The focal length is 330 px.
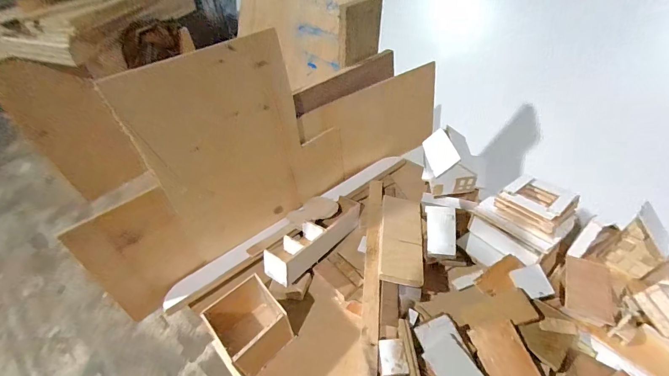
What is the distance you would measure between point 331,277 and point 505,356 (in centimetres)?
27.4

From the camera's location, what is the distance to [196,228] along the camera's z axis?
1.783 ft

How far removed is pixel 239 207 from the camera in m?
0.574

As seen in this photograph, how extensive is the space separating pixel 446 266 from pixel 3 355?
1739 mm

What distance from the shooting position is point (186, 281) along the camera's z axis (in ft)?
1.796

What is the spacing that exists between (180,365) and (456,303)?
4.227 feet

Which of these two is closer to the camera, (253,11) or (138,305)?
(138,305)

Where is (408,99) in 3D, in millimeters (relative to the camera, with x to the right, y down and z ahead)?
(163, -196, 719)

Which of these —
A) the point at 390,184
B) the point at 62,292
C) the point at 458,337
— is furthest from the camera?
the point at 62,292

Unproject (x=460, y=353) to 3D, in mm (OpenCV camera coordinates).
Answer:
(171, 226, 443)

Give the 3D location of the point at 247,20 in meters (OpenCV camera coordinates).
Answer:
(-0.381, -0.740, 1.434)

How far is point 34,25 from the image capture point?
115.1cm

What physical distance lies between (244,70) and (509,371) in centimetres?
54.9

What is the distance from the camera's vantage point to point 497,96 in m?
1.041

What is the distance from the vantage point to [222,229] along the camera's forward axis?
577 mm

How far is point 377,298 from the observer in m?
0.510

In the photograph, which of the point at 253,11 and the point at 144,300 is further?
the point at 253,11

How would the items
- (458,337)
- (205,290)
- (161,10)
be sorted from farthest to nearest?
1. (161,10)
2. (205,290)
3. (458,337)

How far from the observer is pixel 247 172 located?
0.546 meters

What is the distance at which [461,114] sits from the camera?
1.074m

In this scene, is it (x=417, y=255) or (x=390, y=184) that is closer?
(x=417, y=255)

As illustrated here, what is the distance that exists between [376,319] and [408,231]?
0.530 feet
